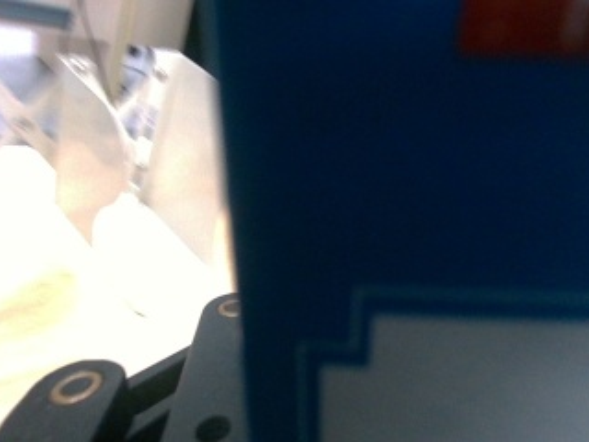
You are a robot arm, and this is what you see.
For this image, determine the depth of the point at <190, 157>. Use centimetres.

~39.0 cm

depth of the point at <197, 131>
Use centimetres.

~37.5 cm

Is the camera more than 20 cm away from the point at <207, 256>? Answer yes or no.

yes

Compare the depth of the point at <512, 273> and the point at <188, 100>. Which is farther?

the point at <188, 100>

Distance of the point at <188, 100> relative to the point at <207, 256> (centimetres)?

~15.1 cm

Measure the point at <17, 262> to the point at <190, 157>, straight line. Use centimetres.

~16.3 cm

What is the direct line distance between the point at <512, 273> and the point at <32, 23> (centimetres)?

~167.8 cm

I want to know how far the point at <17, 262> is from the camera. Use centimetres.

~33.8 cm

